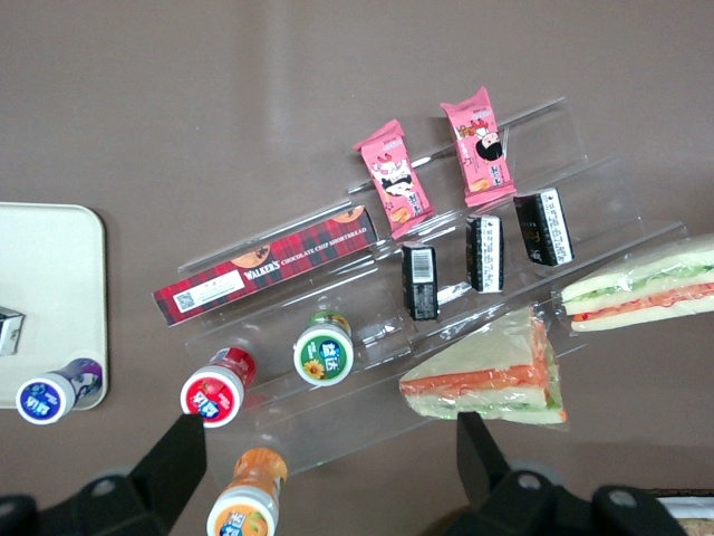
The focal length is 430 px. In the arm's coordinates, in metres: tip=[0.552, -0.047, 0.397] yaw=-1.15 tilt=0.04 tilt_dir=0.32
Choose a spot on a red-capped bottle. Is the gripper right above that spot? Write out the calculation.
Red-capped bottle: pixel (214, 392)
Spot straight below the gripper: (354, 283)
Offset right in the image ≈ -0.127 m
Offset up in the image ≈ -0.080 m
Image right, in the arm's axes = (cos(yaw), sin(yaw)) = (cos(-1.15), sin(-1.15)) = (0.408, -0.913)
Image up, in the arm's axes = (-sin(yaw), cos(yaw)) = (0.913, 0.408)
Move = offset right * image right + offset up * image up = -0.127 * (0.408, -0.913) + (-0.080) * (0.913, 0.408) = (-0.125, 0.083) m
New position = tip + move = (0.552, -0.047) + (-0.125, 0.083) = (0.427, 0.036) m
Length of the move = sqrt((-0.125)^2 + 0.083^2) = 0.150 m
Lined up (within 0.02 m)? 0.150 >= 0.02, so no
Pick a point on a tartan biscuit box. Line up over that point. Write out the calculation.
Tartan biscuit box: pixel (268, 268)
Spot straight below the gripper: (354, 283)
Offset right in the image ≈ -0.086 m
Offset up in the image ≈ 0.028 m
Image right, in the arm's axes = (cos(yaw), sin(yaw)) = (cos(-1.15), sin(-1.15)) = (0.408, -0.913)
Image up, in the arm's axes = (-sin(yaw), cos(yaw)) = (0.913, 0.408)
Move = offset right * image right + offset up * image up = -0.086 * (0.408, -0.913) + 0.028 * (0.913, 0.408) = (-0.010, 0.090) m
New position = tip + move = (0.552, -0.047) + (-0.010, 0.090) = (0.542, 0.043) m
Length of the move = sqrt((-0.010)^2 + 0.090^2) = 0.091 m
Lined up to begin with (within 0.02 m)? 0.091 >= 0.02, so no
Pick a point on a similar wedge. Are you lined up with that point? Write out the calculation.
Similar wedge: pixel (488, 380)
Spot straight below the gripper: (354, 283)
Offset right in the image ≈ 0.110 m
Offset up in the image ≈ -0.056 m
Image right, in the arm's axes = (cos(yaw), sin(yaw)) = (cos(-1.15), sin(-1.15)) = (0.408, -0.913)
Image up, in the arm's axes = (-sin(yaw), cos(yaw)) = (0.913, 0.408)
Move = offset right * image right + offset up * image up = 0.110 * (0.408, -0.913) + (-0.056) * (0.913, 0.408) = (-0.006, -0.123) m
New position = tip + move = (0.552, -0.047) + (-0.006, -0.123) = (0.546, -0.170) m
Length of the move = sqrt((-0.006)^2 + (-0.123)^2) = 0.123 m
Lined up (within 0.02 m)? 0.123 >= 0.02, so no
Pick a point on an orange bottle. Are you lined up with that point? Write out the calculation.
Orange bottle: pixel (247, 509)
Spot straight below the gripper: (354, 283)
Offset right in the image ≈ -0.088 m
Offset up in the image ≈ -0.163 m
Image right, in the arm's axes = (cos(yaw), sin(yaw)) = (cos(-1.15), sin(-1.15)) = (0.408, -0.913)
Image up, in the arm's axes = (-sin(yaw), cos(yaw)) = (0.913, 0.408)
Move = offset right * image right + offset up * image up = -0.088 * (0.408, -0.913) + (-0.163) * (0.913, 0.408) = (-0.185, 0.014) m
New position = tip + move = (0.552, -0.047) + (-0.185, 0.014) = (0.367, -0.033) m
Length of the move = sqrt((-0.185)^2 + 0.014^2) = 0.186 m
Lined up (within 0.02 m)? 0.186 >= 0.02, so no
